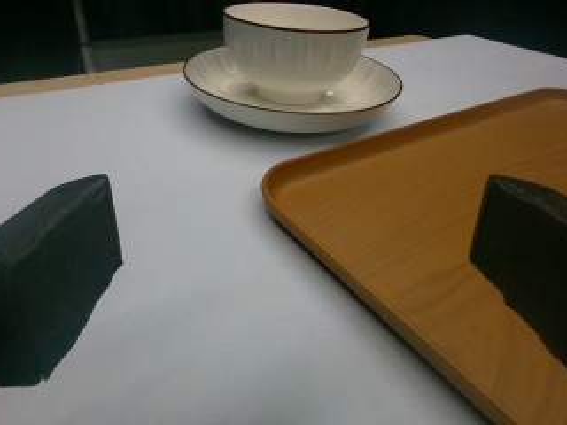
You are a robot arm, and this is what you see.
Question: please estimate depth for the point at (15, 151)
Tell me briefly.
Answer: About 244 millimetres from the camera.

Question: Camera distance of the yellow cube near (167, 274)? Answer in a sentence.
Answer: I'd need a view that shows the yellow cube, and this one doesn't.

